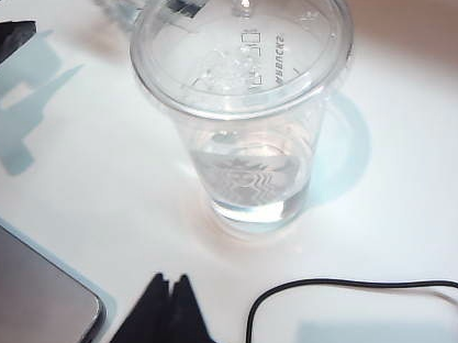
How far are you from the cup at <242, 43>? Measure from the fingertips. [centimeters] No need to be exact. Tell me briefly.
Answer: It's 13 centimetres.
